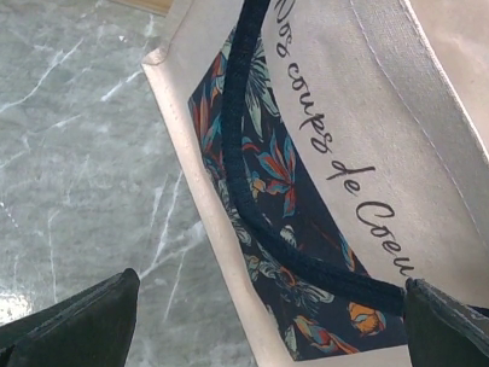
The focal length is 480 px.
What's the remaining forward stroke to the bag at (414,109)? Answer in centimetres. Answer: about 7.6 cm
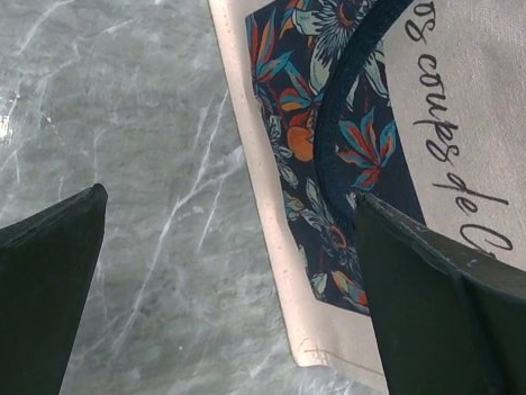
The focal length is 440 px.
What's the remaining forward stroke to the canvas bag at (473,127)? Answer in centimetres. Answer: about 4.3 cm
